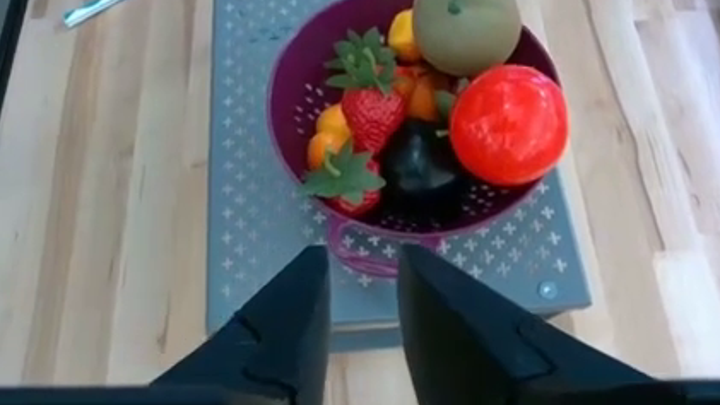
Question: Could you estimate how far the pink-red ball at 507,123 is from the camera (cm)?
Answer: approx. 24.8 centimetres

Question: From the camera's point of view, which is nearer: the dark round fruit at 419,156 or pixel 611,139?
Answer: the dark round fruit at 419,156

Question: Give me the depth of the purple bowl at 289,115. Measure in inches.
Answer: approx. 12.1 inches

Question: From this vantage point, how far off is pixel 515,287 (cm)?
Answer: approx. 32.0 centimetres

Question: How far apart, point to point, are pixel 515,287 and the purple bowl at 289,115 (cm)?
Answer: approx. 15.9 centimetres

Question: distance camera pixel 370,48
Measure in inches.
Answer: approx. 12.1 inches

